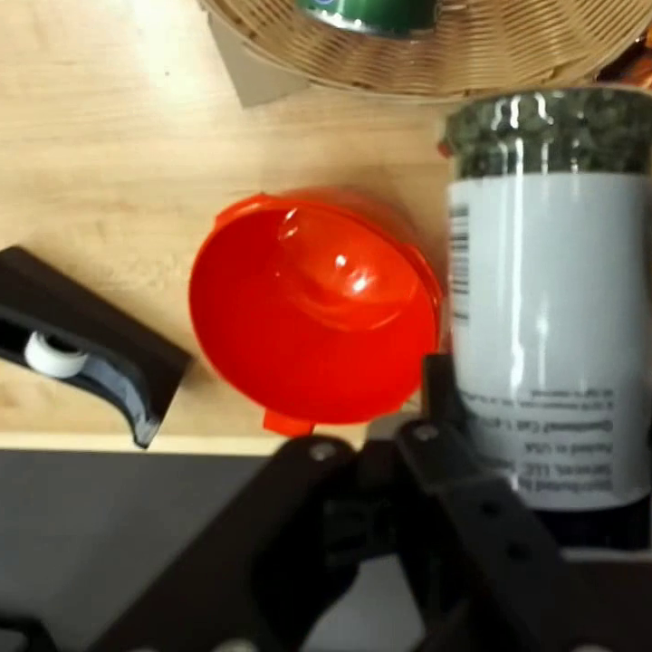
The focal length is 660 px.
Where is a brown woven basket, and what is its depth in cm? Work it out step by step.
Pixel: (507, 43)
Opposite edges: (247, 50), (623, 50)
Apparent size = 623 − 247 = 376 px
Physical size ≈ 17.0 cm
Depth = focal length × physical size ÷ apparent size = 660 × 17.0 ÷ 376 = 29.8 cm
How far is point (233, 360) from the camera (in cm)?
38.3
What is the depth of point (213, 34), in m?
0.360
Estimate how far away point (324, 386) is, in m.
0.408
